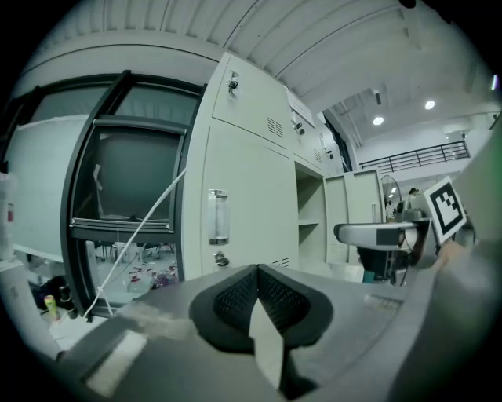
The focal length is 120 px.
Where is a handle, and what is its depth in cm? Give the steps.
Pixel: (219, 216)
Opposite edges: (218, 189), (218, 239)
Span in pixels = 239 − 189 = 50 px
Physical span ≈ 10.0 cm
Distance from the camera = focal length × physical span / span in pixels = 120 × 10.0 / 50 = 24.0 cm
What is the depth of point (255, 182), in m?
0.287
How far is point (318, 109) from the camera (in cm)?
119.6
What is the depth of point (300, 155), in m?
0.425
